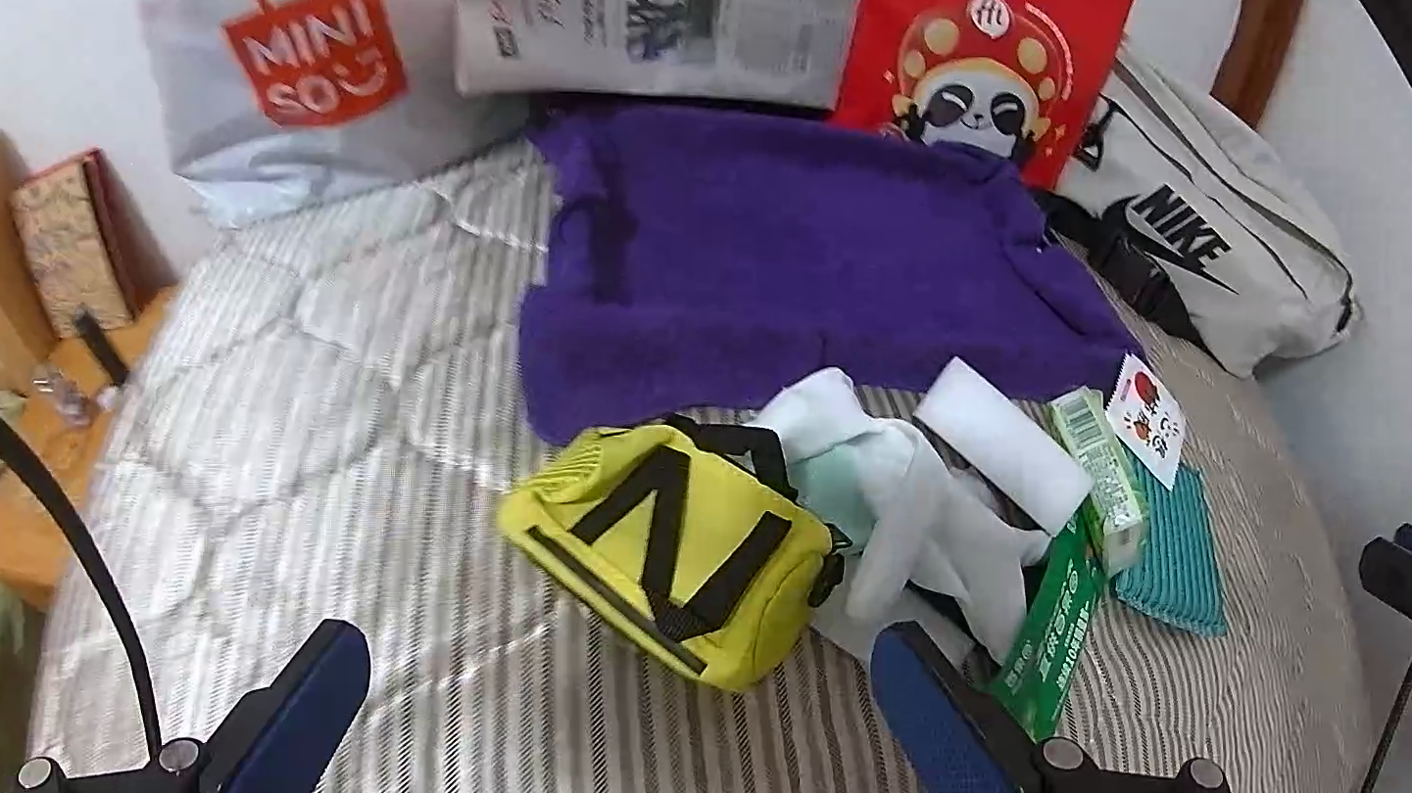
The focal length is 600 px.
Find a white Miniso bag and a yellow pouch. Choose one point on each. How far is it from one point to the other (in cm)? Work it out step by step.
White Miniso bag: at (280, 20), depth ~ 20.4 cm
Yellow pouch: at (682, 548), depth ~ 20.0 cm
Offset in the image plane ~ 31.2 cm
Depth offset = 20.4 - 20.0 = 0.4 cm
Straight-line distance = sqrt(offset in the image plane**2 + depth offset**2) = sqrt(31.2**2 + 0.4**2) = 31.2 cm
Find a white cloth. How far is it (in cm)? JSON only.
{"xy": [917, 519], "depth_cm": 18.7}
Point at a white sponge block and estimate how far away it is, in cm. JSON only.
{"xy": [1005, 431], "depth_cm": 20.2}
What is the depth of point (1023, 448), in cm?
19.9
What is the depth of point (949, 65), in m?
0.316
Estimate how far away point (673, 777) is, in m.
0.174
